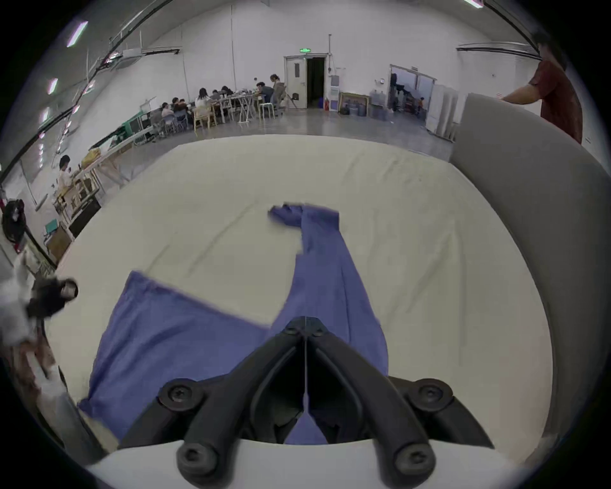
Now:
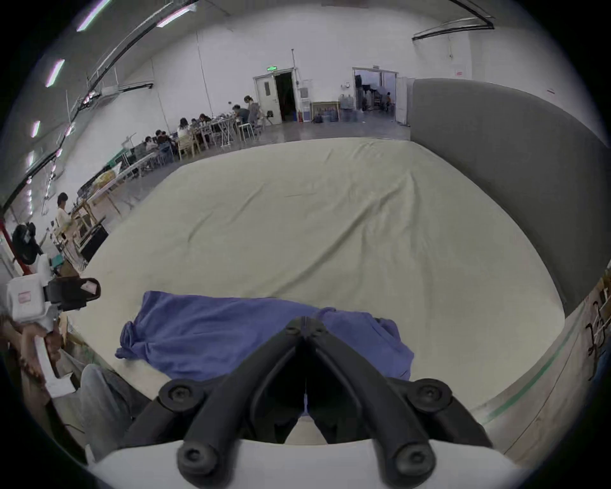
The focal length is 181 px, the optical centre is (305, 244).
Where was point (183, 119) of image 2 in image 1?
[203, 90]
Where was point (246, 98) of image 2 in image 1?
[273, 77]
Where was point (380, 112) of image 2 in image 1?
[410, 115]
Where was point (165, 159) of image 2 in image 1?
[179, 128]
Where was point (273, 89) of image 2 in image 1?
[303, 72]
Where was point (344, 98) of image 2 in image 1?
[376, 94]
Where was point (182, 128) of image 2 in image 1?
[201, 98]
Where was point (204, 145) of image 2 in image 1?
[221, 119]
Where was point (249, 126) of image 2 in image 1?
[271, 106]
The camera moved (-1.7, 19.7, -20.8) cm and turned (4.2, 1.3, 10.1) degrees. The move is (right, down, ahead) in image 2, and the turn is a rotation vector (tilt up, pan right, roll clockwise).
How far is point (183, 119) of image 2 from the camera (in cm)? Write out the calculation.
In image 1: (203, 90)
Lens distortion: too large to triangulate
Estimated depth ≈ 349.8 cm
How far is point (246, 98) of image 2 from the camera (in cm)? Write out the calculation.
In image 1: (273, 77)
Lens distortion: too large to triangulate
Estimated depth ≈ 412.6 cm
